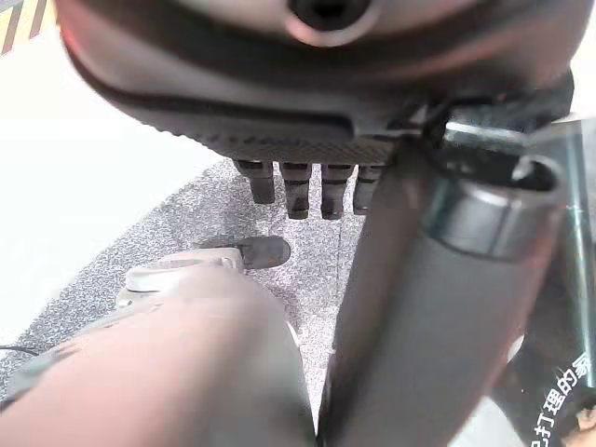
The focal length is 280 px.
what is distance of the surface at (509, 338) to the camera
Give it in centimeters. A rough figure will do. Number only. 6
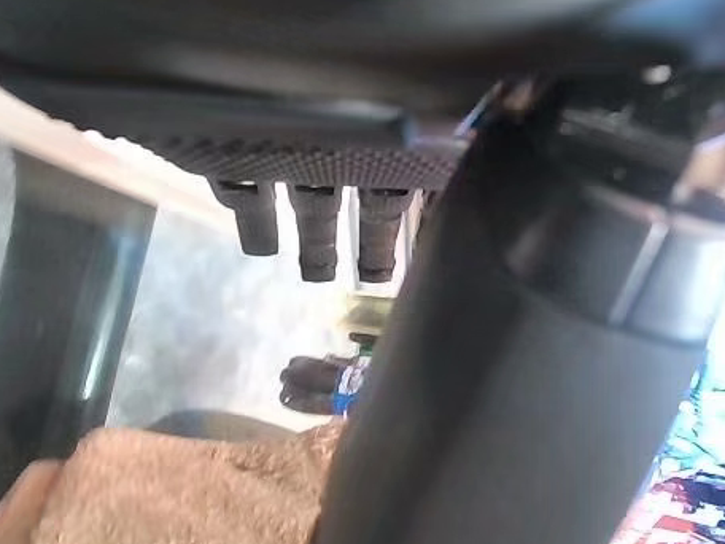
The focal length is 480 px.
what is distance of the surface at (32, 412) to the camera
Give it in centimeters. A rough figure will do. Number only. 29
